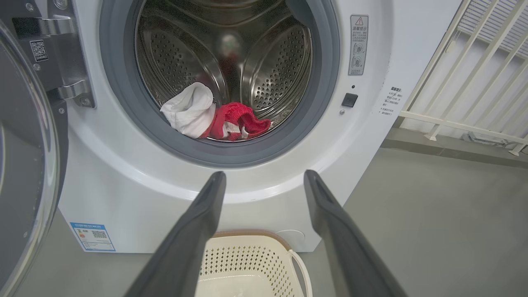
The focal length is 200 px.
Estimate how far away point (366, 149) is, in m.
0.37
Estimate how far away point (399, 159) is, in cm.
116.8
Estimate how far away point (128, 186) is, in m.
0.35
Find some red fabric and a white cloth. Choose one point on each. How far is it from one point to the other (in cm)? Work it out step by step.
Red fabric: pixel (233, 112), depth: about 38.8 cm
White cloth: pixel (187, 110), depth: about 37.3 cm
Gap in the image plane: about 8.3 cm
Depth gap = 38.8 - 37.3 = 1.5 cm
Straight-line distance = sqrt(gap in the image plane^2 + depth gap^2) = sqrt(8.3^2 + 1.5^2) = 8.4 cm
